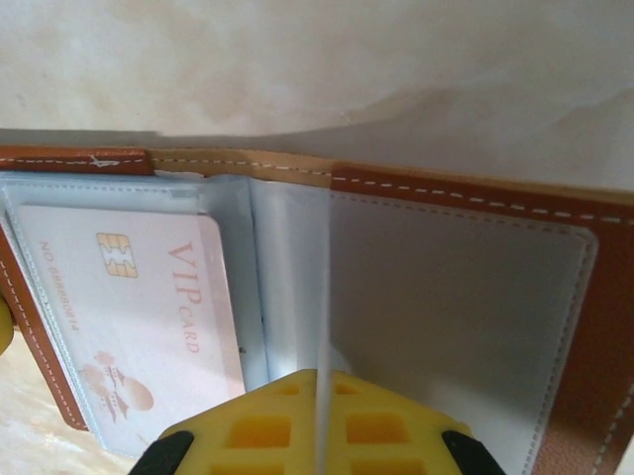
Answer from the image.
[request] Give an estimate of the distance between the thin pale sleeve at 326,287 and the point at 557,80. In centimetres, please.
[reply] 6.0
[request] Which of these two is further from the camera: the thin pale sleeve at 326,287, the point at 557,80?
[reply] thin pale sleeve at 326,287
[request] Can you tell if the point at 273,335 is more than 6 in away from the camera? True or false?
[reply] false
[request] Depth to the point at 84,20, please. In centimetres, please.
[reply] 8.0
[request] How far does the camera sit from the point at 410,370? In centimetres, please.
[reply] 9.3
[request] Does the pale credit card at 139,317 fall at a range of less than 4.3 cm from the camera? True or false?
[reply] false
